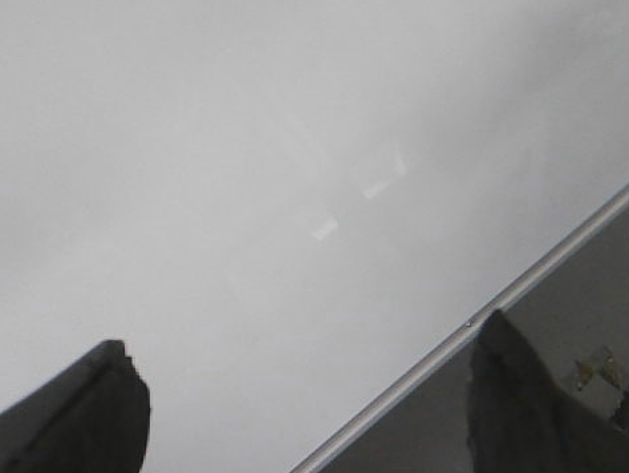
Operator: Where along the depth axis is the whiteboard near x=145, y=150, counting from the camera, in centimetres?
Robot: 31.7 cm
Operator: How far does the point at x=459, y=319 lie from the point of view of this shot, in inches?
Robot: 18.5 in
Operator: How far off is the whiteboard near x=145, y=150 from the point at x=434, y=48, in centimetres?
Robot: 17.3 cm
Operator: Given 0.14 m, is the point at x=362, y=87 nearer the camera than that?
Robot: No
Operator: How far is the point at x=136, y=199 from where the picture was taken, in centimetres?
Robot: 32.5 cm
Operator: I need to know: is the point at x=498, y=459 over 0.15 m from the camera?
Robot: No
